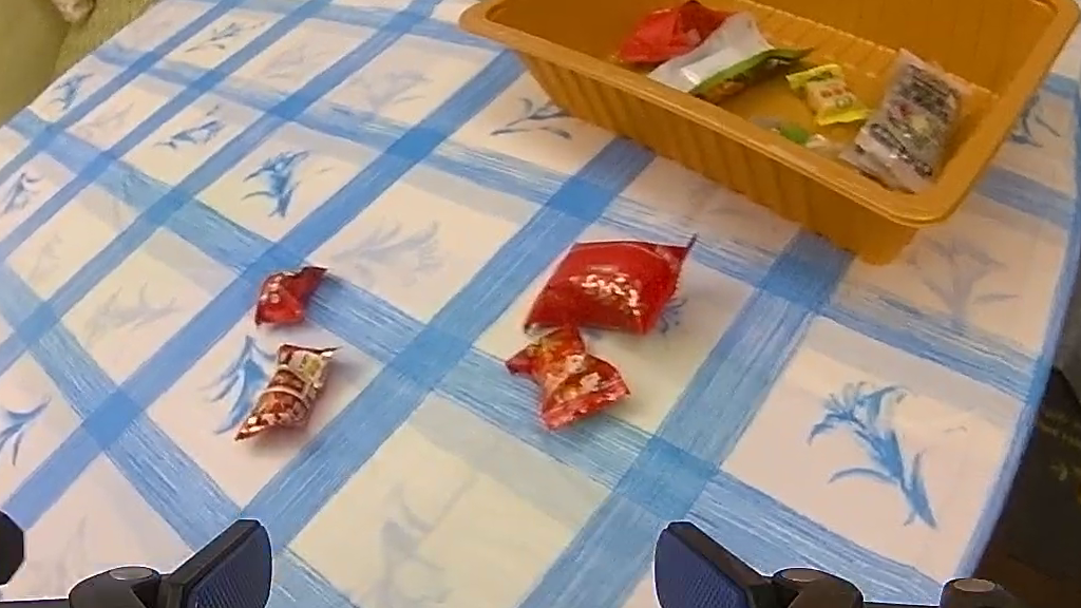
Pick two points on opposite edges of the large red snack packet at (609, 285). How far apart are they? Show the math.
True size ~ 3.5 cm
Edge pixels: (608, 242), (610, 328)
Size in the image = sqrt((610 - 608)**2 + (328 - 242)**2) = 86 px
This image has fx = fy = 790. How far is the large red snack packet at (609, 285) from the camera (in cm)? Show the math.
Distance = focal length * true size / size in the image = 790 * 3.5 / 86 = 32.2 cm
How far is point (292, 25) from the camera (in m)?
0.608
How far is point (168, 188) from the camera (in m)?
0.490
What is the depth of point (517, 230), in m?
0.379
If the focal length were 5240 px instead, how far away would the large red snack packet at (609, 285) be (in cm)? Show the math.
Distance = focal length * true size / size in the image = 5240 * 3.5 / 86 = 213.3 cm
